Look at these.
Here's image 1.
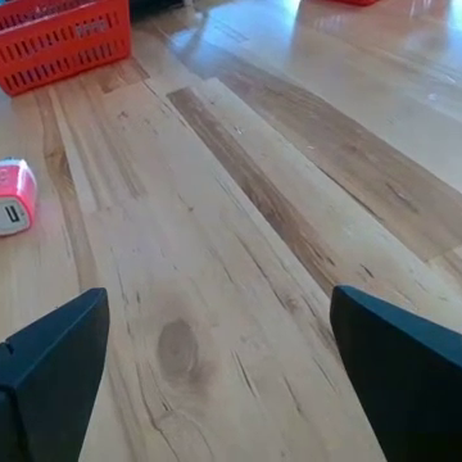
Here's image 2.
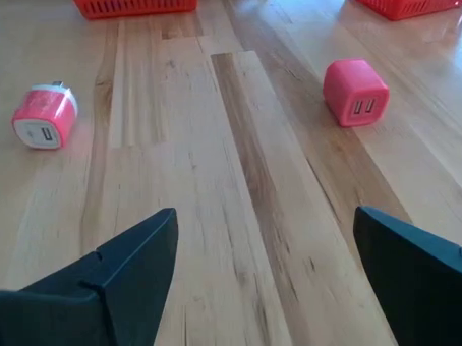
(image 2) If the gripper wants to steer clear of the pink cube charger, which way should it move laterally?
right
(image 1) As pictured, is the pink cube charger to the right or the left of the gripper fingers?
left
